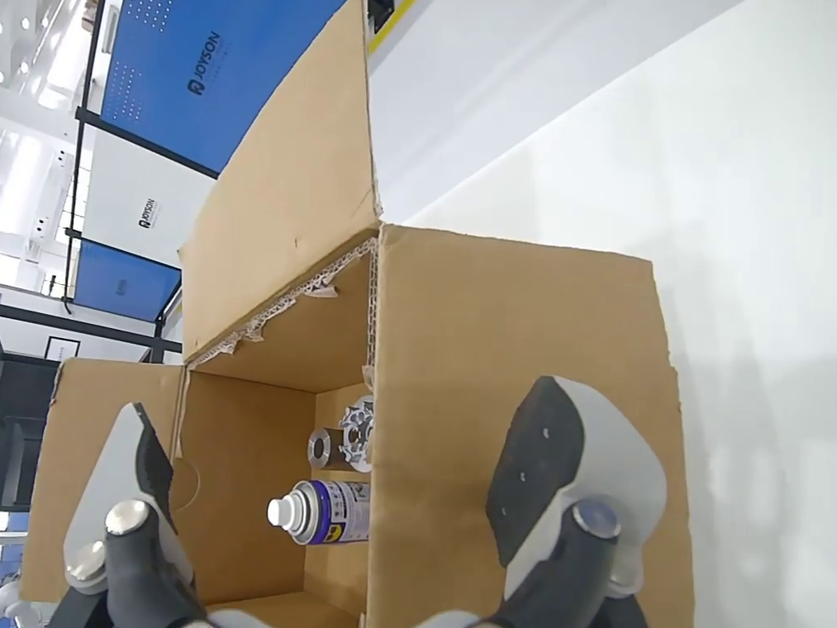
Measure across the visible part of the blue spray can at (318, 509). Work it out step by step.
Real size ≈ 4.2 cm
Opposite edges: (318, 480), (318, 544)
Size in pixels = 544 - 480 = 64 px
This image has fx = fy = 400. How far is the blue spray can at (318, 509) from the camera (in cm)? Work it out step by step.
Depth = focal length · real size / size in pixels = 400 · 4.2 / 64 = 26.2 cm
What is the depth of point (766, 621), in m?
0.158
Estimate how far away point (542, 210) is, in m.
0.277
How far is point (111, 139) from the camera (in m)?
2.393
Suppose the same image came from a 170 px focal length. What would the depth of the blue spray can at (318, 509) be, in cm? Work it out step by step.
Depth = focal length · real size / size in pixels = 170 · 4.2 / 64 = 11.2 cm
